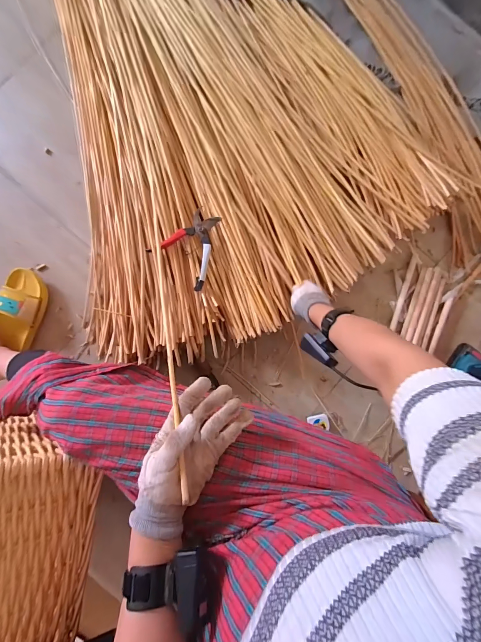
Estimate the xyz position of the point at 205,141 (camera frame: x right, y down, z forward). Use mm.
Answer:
(-87, -440, 724)

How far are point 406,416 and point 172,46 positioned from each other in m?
0.961

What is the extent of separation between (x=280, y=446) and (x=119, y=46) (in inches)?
38.92

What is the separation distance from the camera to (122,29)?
2.415 ft

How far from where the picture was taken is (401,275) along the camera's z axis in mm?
819

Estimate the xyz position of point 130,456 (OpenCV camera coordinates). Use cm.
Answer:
(-14.8, 18.3, 39.8)

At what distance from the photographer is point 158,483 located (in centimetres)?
34.0

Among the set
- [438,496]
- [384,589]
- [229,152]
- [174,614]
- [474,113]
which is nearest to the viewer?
[384,589]

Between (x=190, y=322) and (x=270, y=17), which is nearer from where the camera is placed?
(x=190, y=322)

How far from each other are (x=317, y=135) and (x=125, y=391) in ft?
2.516

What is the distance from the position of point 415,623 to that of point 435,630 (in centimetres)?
1.1

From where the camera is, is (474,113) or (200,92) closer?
(200,92)

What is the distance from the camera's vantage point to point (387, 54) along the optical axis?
2.812ft

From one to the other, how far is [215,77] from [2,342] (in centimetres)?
82.7

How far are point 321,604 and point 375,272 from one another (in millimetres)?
789

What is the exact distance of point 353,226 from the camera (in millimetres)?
754

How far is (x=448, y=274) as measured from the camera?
2.755 ft

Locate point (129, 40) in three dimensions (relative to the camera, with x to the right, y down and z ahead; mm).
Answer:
(-278, -701, 737)

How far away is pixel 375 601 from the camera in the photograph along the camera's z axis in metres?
0.179

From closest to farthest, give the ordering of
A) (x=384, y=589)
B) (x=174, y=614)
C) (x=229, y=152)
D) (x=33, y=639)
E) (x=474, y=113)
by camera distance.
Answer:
(x=384, y=589)
(x=174, y=614)
(x=33, y=639)
(x=229, y=152)
(x=474, y=113)

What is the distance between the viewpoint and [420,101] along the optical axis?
859 mm

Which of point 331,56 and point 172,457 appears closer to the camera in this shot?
point 172,457

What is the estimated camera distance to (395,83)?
2.796 ft
